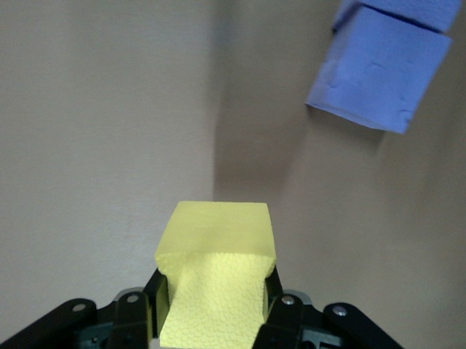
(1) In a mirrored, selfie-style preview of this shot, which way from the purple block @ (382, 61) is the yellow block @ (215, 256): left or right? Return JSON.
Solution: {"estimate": "right"}
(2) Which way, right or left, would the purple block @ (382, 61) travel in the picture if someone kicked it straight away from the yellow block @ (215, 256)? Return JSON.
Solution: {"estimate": "right"}
